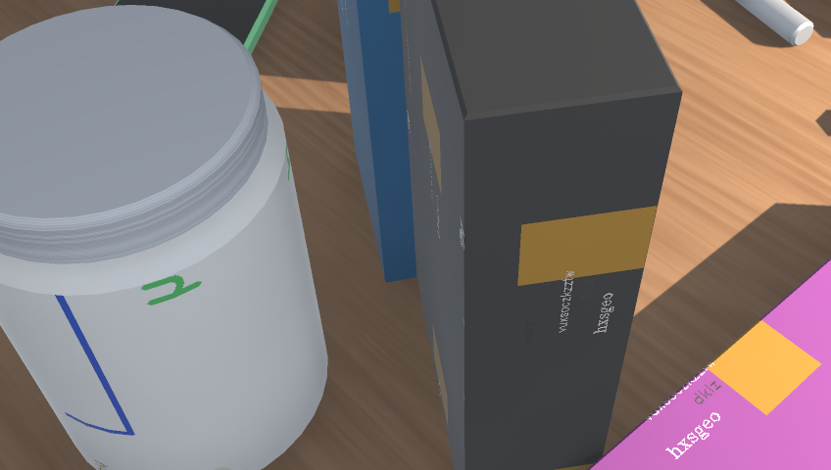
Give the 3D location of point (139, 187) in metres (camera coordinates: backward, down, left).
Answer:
(-0.210, -0.010, 0.060)

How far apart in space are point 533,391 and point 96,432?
0.405ft

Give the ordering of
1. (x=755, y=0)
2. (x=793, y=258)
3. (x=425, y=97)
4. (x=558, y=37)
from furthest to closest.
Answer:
(x=755, y=0), (x=793, y=258), (x=425, y=97), (x=558, y=37)

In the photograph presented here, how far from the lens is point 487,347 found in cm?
21.8

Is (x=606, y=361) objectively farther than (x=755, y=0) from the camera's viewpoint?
No

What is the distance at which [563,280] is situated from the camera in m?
0.204

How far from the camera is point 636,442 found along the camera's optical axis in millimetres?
264

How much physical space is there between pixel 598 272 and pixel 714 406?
90mm

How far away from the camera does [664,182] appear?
37.7cm

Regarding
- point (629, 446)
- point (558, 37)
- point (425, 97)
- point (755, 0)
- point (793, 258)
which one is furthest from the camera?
point (755, 0)

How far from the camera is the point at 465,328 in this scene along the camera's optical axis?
212 millimetres

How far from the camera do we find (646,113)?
0.171 m

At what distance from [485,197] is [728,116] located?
0.252 m

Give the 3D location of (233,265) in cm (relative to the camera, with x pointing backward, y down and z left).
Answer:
(-23.2, 0.7, 4.4)

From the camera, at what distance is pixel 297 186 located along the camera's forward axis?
38.4cm

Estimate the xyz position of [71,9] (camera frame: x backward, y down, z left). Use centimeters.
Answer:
(-46.9, -11.0, 16.7)

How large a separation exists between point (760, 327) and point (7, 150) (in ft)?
0.697

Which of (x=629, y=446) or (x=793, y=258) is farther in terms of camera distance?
(x=793, y=258)

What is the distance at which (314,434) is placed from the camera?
31.0 cm

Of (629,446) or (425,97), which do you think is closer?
(425,97)

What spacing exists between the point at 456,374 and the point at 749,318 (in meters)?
0.136

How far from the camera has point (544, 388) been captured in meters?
0.235

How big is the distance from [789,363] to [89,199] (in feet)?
0.646
